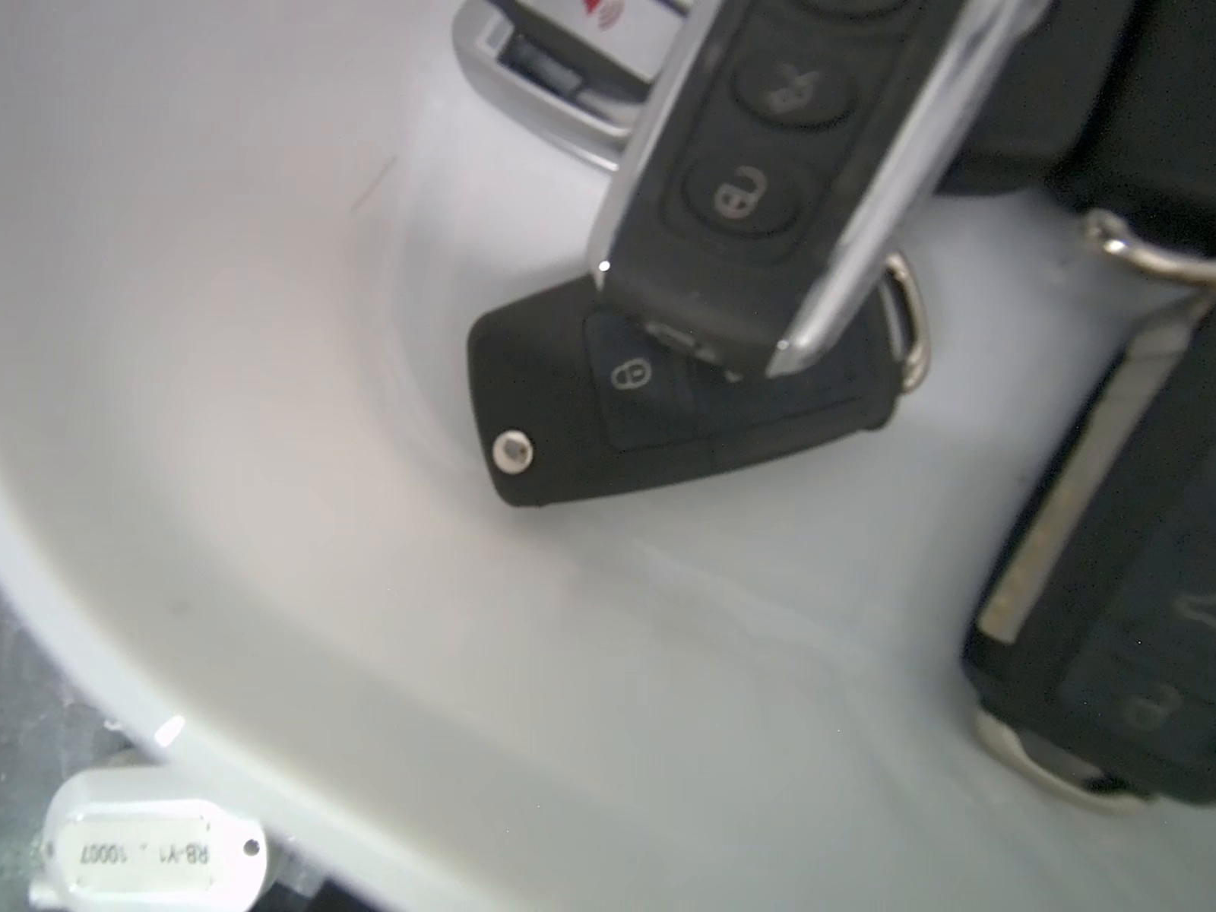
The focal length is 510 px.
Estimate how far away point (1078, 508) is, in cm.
7.1
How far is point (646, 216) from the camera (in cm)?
6.4
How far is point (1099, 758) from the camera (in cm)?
7.1
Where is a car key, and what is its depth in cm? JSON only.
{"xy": [1122, 653], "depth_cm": 6.9}
